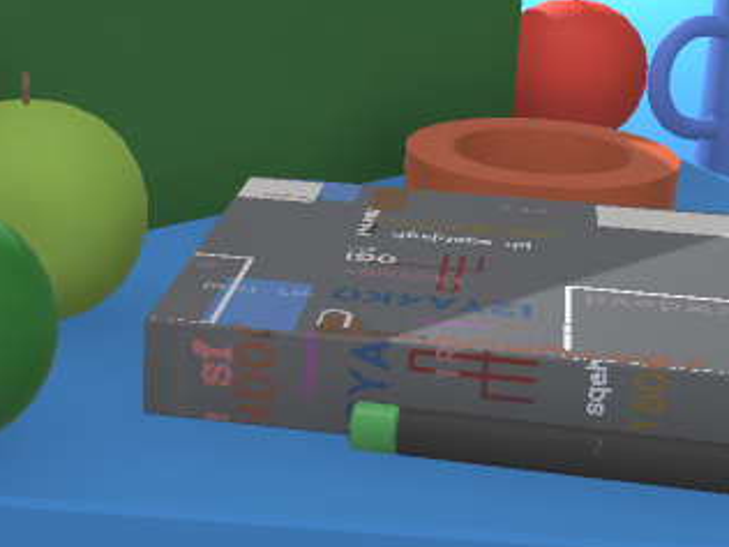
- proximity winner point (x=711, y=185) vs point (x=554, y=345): Point (x=554, y=345)
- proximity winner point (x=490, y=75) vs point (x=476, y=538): Point (x=476, y=538)
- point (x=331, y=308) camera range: 45.0 cm
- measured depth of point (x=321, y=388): 43.5 cm
